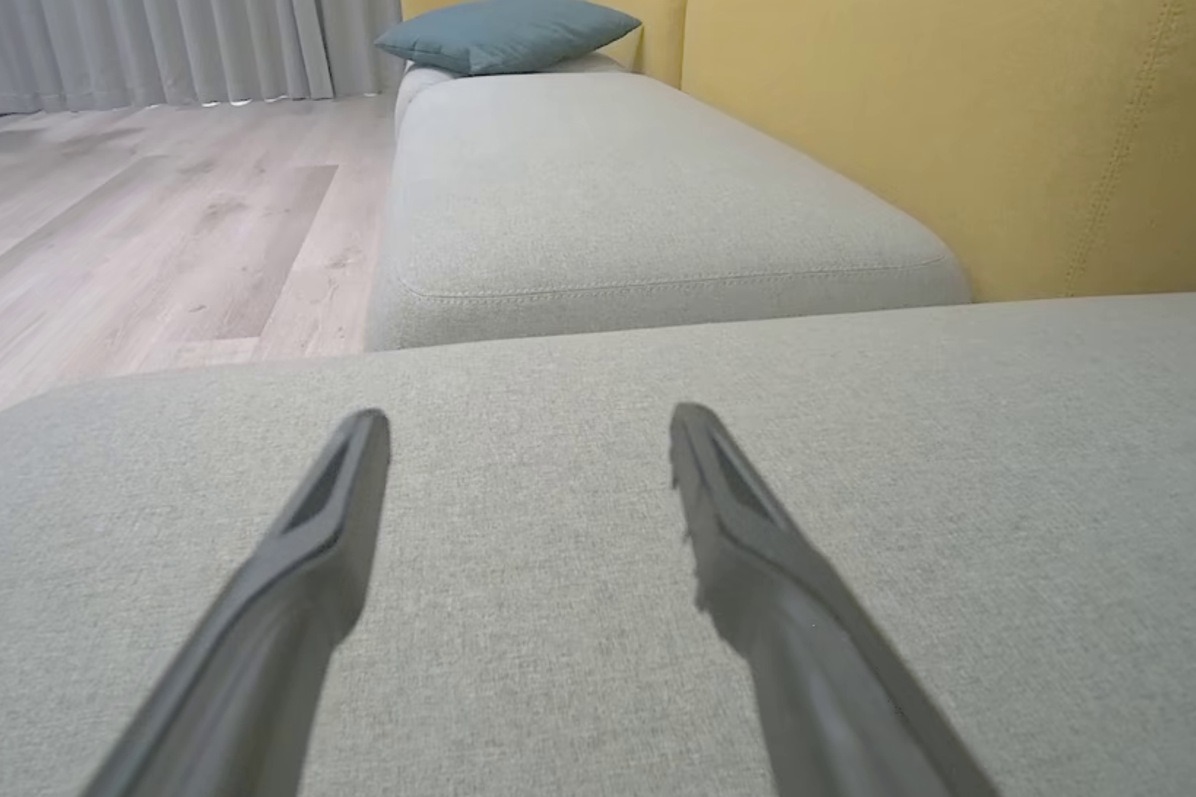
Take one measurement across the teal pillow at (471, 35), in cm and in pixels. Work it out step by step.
Real span ≈ 65.1 cm
Endpoints: (375, 42), (638, 25)
Span in pixels = √((638 − 375)² + (42 − 25)²) = 264 px
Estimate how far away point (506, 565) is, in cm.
26.8
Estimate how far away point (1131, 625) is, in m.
0.230
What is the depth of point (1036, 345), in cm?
40.4
